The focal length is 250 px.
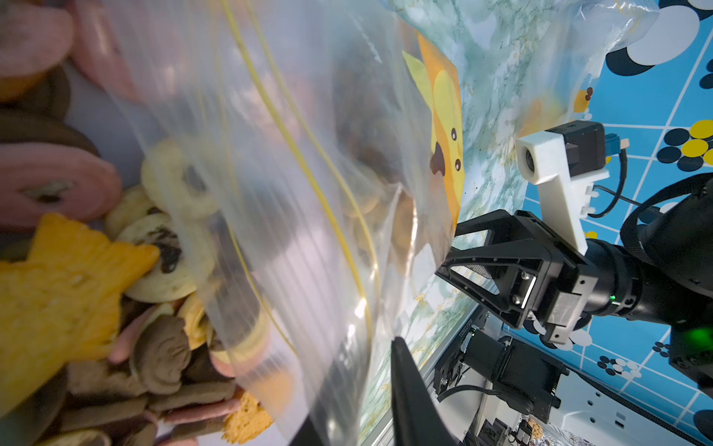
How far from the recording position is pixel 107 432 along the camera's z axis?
0.282ft

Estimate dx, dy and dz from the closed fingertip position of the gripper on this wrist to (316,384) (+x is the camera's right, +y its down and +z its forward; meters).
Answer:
(-0.032, 0.052, 0.061)

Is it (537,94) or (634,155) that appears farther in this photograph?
(634,155)

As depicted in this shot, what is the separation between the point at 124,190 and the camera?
87mm

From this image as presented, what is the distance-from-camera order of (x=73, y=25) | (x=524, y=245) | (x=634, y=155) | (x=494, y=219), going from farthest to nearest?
(x=634, y=155)
(x=494, y=219)
(x=524, y=245)
(x=73, y=25)

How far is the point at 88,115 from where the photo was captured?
77 millimetres

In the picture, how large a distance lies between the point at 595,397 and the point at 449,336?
21.0cm

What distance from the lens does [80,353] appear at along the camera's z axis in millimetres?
62

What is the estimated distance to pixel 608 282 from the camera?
0.190 meters

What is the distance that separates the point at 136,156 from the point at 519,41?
40.7cm

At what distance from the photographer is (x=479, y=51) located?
0.255 m

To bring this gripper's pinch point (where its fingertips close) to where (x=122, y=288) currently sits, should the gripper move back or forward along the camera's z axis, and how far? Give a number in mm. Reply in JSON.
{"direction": "back", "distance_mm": 21}

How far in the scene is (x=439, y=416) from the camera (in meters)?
0.062

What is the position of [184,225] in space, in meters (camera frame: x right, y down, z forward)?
(-0.070, 0.006, 0.095)

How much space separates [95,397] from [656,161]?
0.740 m

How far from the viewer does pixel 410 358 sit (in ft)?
0.264

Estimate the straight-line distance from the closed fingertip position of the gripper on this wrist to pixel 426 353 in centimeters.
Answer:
32.3

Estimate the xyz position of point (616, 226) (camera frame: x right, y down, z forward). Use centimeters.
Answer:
(51.7, 3.4, 51.9)

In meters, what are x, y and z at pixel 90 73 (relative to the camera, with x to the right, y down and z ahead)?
(-0.081, -0.037, 0.073)

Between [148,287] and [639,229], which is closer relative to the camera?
[148,287]

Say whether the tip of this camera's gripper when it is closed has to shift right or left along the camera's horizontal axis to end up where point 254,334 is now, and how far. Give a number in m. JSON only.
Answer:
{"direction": "left", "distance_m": 0.053}

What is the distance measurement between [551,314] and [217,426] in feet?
0.720

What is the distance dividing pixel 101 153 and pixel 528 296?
0.819 feet

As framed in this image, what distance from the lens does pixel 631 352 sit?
0.570 m

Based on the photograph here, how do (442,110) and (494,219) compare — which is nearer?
(442,110)

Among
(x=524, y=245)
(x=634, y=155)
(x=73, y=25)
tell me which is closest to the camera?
(x=73, y=25)

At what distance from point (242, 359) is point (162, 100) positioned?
0.339ft
